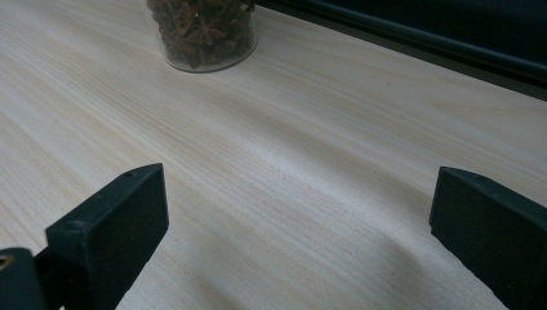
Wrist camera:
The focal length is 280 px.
Question: Estimate the distance from the camera to pixel [103, 18].
Answer: 216 millimetres

Question: Is pixel [127, 133] set back farther from the camera than pixel [329, 20]?
Answer: no

Question: Is the camera closer to pixel [187, 291] than to pixel [306, 70]?
Answer: yes

Question: Given pixel [267, 194] and pixel [462, 172], return the one closer to the camera.
Answer: pixel [462, 172]

